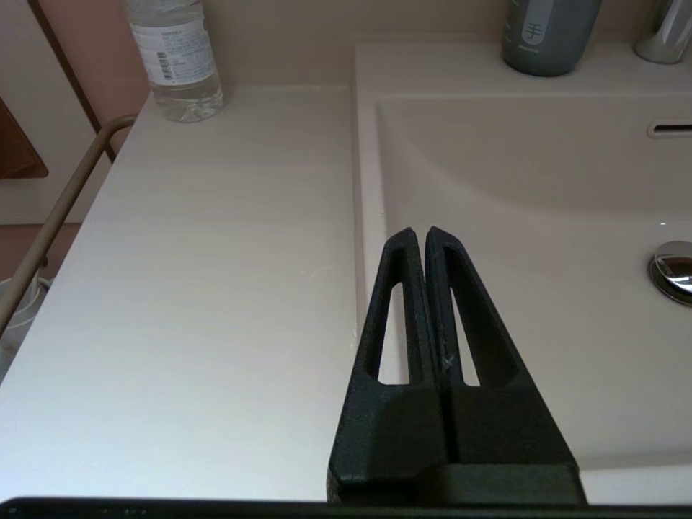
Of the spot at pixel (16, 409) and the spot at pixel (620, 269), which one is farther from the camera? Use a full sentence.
Of the spot at pixel (620, 269) and the spot at pixel (16, 409), the one with the larger depth is the spot at pixel (620, 269).
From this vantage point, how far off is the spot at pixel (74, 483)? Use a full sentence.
Seen from the camera, the spot at pixel (74, 483) lies at a depth of 0.249 metres.
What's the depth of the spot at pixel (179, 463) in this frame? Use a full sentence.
The camera is separated from the spot at pixel (179, 463) by 0.253 metres.
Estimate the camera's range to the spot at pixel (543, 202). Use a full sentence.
The range from the camera to the spot at pixel (543, 202) is 0.453 metres.
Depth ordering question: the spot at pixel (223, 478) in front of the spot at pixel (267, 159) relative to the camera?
Yes
